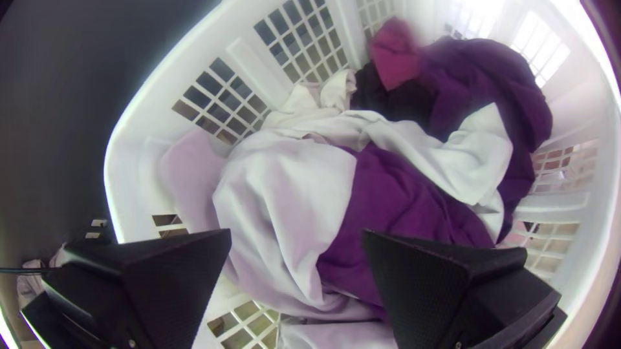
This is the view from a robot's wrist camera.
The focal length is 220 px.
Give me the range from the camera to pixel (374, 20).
0.269 m.
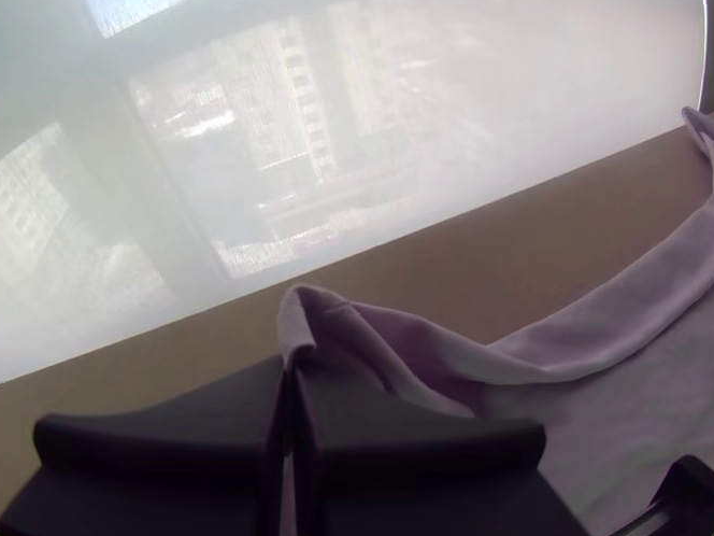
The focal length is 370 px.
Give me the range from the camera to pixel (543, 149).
0.563 m.
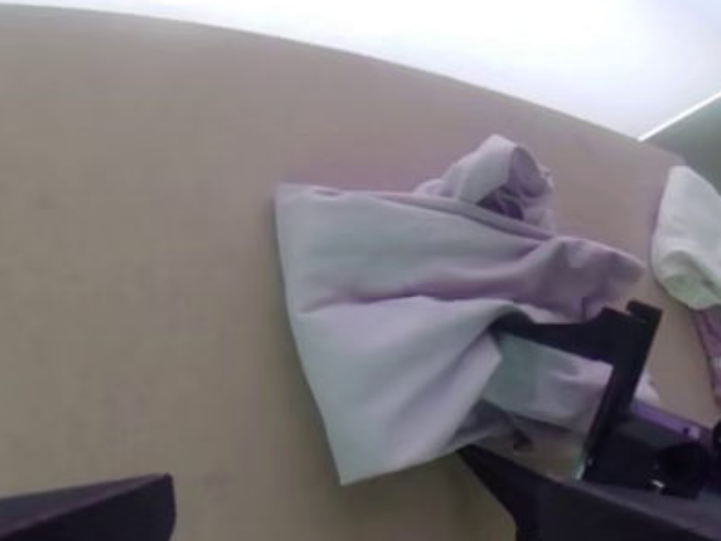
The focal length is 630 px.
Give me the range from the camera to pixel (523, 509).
0.350 m.
